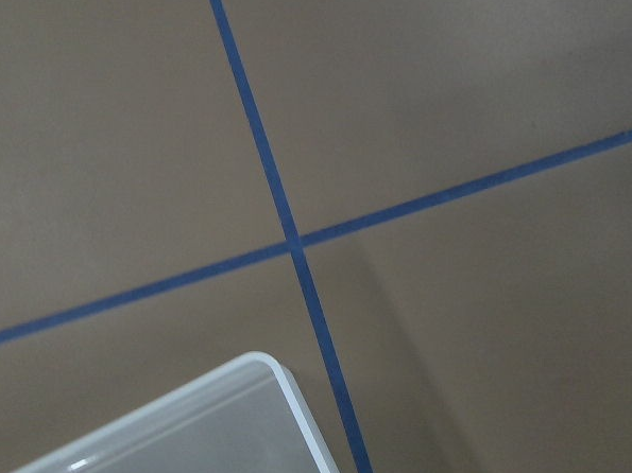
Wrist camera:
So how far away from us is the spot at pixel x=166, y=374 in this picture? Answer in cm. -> 35.5 cm
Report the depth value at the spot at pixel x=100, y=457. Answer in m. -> 0.343 m
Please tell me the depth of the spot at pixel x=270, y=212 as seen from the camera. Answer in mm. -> 377 mm
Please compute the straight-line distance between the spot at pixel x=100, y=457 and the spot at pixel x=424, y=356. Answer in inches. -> 9.3 in
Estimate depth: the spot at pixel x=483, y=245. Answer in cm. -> 36.3 cm
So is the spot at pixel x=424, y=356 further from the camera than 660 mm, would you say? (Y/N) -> N
